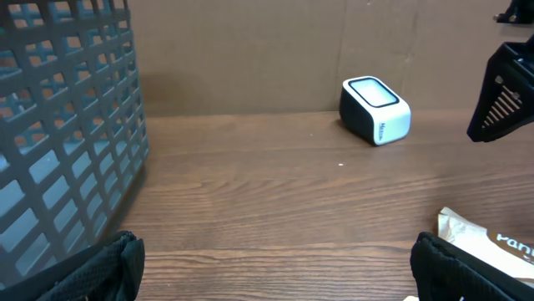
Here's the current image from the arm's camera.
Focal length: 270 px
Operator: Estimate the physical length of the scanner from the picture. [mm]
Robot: 144 mm
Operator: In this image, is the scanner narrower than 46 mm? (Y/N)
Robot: N
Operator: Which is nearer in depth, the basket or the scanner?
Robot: The basket
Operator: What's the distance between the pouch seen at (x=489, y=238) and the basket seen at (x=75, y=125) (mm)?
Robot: 389 mm
